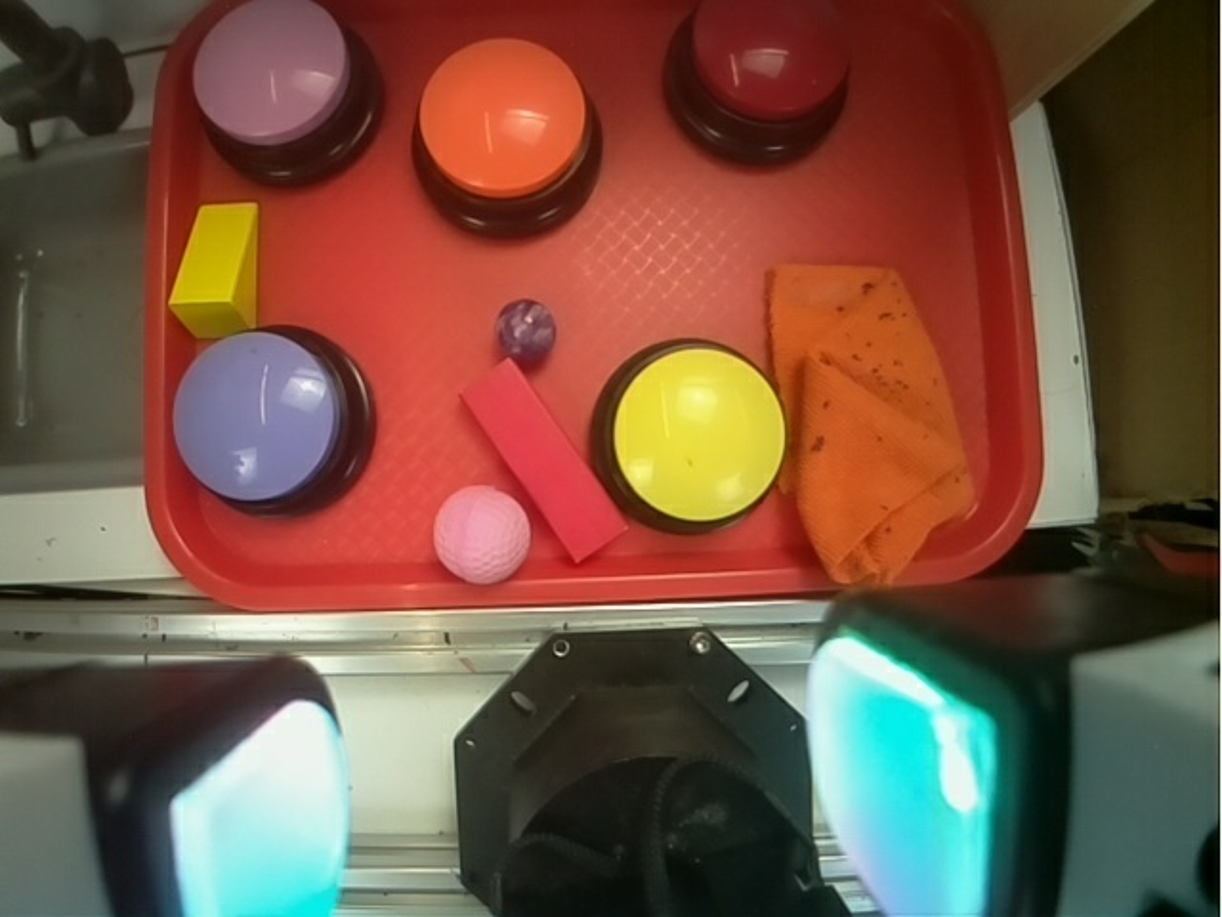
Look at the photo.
[request] Report the longest visible dimension of the red block at (541, 459). Answer in inches. Just the number.
[reply] 3.5
[request] How wide does the hand have to open to take the yellow button at (697, 436)? Answer in inches. Just the number.
[reply] 3.2
[request] Can you estimate how wide the red block at (541, 459) actually is? Answer in inches. Just the number.
[reply] 1.1
[request] Please work out how wide the small purple ball at (526, 333) is. Answer in inches. Just the number.
[reply] 1.0
[request] What depth would a depth sensor at the camera report for the red tray at (705, 287)? Answer in inches. Just the number.
[reply] 11.5
